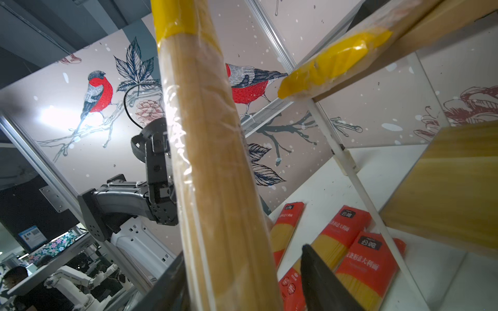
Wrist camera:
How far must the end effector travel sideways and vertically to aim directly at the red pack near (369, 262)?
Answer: 22.4 cm to the right, 22.5 cm down
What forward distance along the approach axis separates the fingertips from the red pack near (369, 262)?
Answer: approximately 13.6 cm
